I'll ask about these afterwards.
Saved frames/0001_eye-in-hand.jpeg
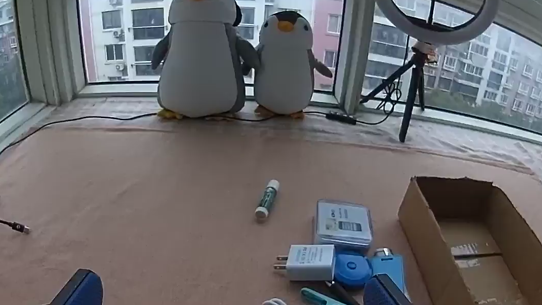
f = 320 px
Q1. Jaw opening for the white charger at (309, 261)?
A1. Around 3.8 cm, I'd say.

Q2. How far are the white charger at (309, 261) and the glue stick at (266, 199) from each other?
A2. I get 11.9 cm.

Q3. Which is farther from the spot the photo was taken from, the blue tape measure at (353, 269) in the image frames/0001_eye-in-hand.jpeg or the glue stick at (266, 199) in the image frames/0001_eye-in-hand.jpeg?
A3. The glue stick, by depth.

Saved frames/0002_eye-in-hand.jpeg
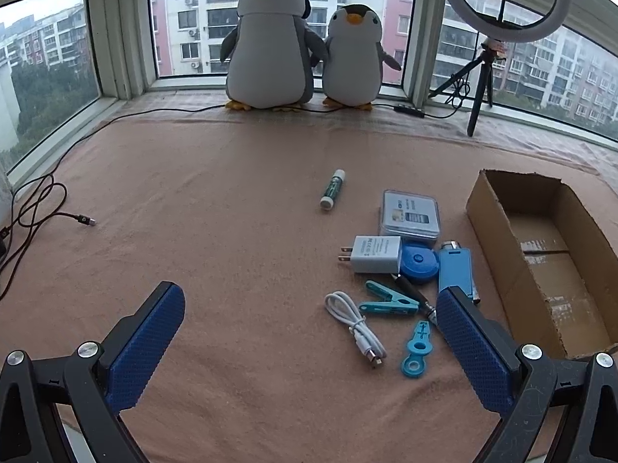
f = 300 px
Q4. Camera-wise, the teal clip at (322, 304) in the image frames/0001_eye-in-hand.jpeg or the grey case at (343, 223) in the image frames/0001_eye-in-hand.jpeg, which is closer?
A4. The teal clip sits closer.

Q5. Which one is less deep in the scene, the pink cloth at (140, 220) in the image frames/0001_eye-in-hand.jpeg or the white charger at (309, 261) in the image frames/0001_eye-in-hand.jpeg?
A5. Going with the white charger.

